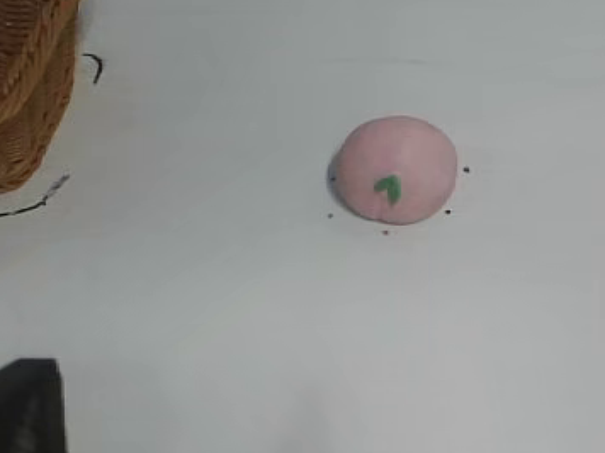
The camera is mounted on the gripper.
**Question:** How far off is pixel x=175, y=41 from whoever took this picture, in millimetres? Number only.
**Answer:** 609

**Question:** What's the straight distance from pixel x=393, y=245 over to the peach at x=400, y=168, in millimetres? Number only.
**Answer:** 41

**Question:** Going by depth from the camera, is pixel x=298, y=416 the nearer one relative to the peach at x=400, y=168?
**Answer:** yes

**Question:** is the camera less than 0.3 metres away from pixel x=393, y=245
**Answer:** no

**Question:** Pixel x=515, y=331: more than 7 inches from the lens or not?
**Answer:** yes

